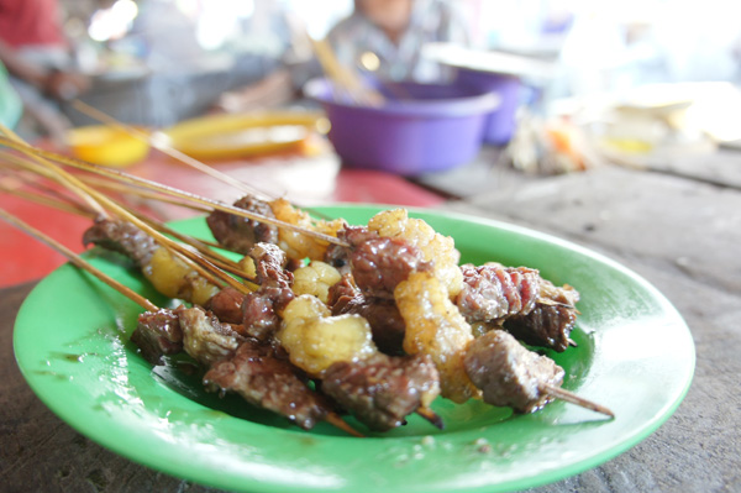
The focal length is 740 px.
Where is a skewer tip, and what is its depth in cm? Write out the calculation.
Pixel: (576, 399)
Opposite edges: (541, 386), (614, 414)
Span in pixels = sqrt((614 - 541)**2 + (414 - 386)**2) = 78 px
True span ~ 2.5 cm
Depth = focal length * true span / span in pixels = 740 * 2.5 / 78 = 23.7 cm
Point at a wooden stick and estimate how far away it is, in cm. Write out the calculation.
Pixel: (171, 151)
Opposite edges: (72, 104), (326, 218)
Span in pixels = sqrt((326 - 72)**2 + (218 - 104)**2) = 278 px
True span ~ 13.7 cm
Depth = focal length * true span / span in pixels = 740 * 13.7 / 278 = 36.5 cm
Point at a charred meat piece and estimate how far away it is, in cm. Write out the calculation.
Pixel: (267, 384)
Opposite edges: (221, 361), (326, 414)
Span in pixels = sqrt((326 - 221)**2 + (414 - 361)**2) = 118 px
True span ~ 3.9 cm
Depth = focal length * true span / span in pixels = 740 * 3.9 / 118 = 24.5 cm
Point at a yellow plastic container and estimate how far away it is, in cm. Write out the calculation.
Pixel: (242, 134)
Opposite edges: (168, 142), (315, 127)
Span in pixels = sqrt((315 - 168)**2 + (142 - 127)**2) = 148 px
True span ~ 14.0 cm
Depth = focal length * true span / span in pixels = 740 * 14.0 / 148 = 70.0 cm
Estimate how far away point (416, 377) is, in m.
0.24
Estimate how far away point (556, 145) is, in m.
0.67
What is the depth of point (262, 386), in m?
0.25
